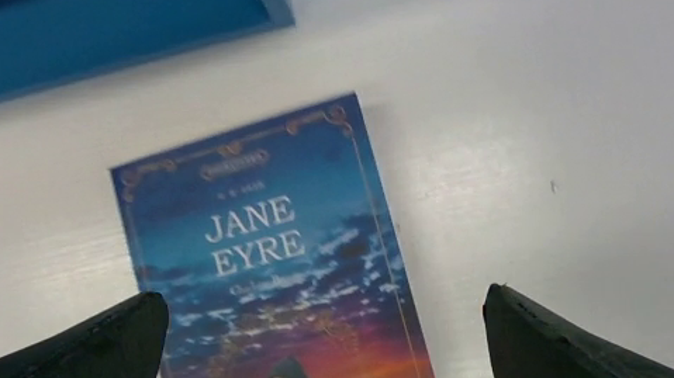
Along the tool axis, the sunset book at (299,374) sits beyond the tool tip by 0.049 m.
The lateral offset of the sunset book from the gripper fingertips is 0.018 m to the left.
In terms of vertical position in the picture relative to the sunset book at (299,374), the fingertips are further up.
